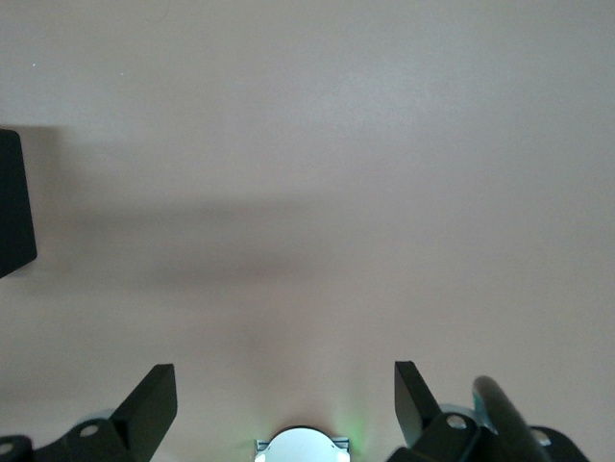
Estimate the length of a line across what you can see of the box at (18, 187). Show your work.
True span ~ 21.8 cm
Edge pixels: (18, 134), (18, 269)
Span in the image = 269 - 134 = 135 px
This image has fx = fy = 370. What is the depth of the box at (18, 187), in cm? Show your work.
Distance = focal length * true span / span in the image = 370 * 21.8 / 135 = 59.7 cm
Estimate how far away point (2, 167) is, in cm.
55.6
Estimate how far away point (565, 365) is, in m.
0.682
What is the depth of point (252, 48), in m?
0.567
